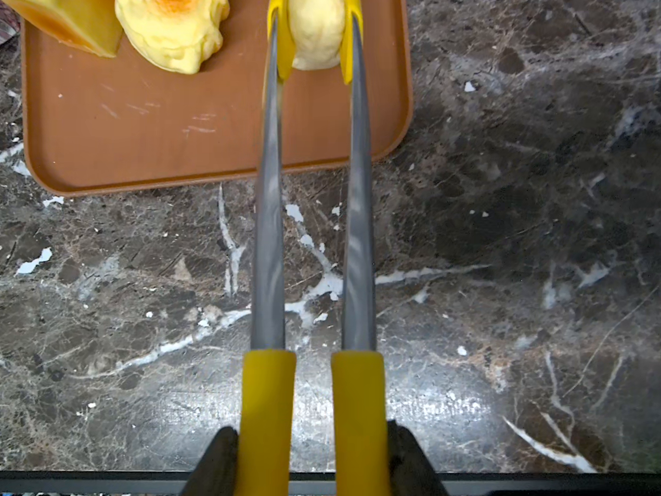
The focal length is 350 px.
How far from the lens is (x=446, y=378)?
0.228m

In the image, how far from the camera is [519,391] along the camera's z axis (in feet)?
0.741

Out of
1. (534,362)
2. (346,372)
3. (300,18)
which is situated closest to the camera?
(346,372)

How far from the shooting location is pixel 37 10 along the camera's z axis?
0.197 m

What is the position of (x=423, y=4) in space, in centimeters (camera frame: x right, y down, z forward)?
(6.2, -15.4, 23.8)

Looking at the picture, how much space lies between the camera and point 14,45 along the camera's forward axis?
9.88 inches

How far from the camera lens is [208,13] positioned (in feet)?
0.670

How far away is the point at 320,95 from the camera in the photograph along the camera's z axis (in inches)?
9.29

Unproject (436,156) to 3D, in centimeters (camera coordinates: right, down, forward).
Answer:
(6.9, -5.6, 23.4)

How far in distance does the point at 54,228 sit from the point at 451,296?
28.2cm

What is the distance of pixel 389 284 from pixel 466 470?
0.115m

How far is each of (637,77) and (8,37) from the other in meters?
0.436

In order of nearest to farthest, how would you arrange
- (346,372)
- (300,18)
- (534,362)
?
1. (346,372)
2. (300,18)
3. (534,362)

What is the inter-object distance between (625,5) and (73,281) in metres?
0.409

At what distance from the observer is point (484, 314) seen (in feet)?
0.751

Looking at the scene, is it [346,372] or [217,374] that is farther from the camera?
[217,374]

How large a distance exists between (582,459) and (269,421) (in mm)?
230

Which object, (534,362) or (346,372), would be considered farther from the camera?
(534,362)

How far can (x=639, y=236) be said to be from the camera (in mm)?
227

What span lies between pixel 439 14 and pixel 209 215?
202mm

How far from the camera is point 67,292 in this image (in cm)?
24.1

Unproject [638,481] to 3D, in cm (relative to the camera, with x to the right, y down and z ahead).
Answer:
(16.9, 12.0, 20.7)

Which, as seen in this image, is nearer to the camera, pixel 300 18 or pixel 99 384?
pixel 300 18
